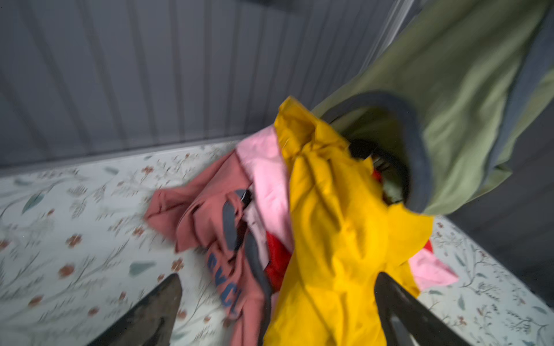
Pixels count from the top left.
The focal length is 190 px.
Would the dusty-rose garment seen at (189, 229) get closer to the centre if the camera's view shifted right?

no

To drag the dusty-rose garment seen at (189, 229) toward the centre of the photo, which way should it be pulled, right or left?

right

